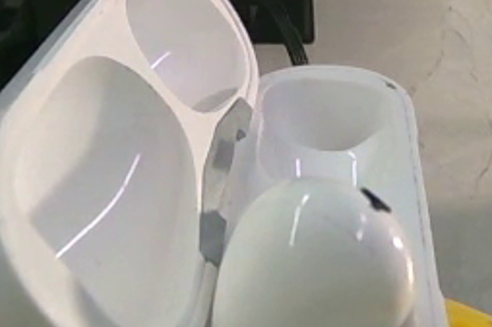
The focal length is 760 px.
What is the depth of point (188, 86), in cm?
8.4
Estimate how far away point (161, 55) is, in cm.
8.3
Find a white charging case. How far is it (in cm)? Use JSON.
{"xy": [92, 194], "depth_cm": 5.9}
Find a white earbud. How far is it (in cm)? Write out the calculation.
Location: (314, 289)
Endpoints: (216, 291), (411, 310)
Span in pixels = √((411 - 216)² + (310 - 291)²) = 196 px
Real span ≈ 1.5 cm
Depth = focal length · real span / span in pixels = 760 · 1.5 / 196 = 5.8 cm
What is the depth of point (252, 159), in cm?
8.2
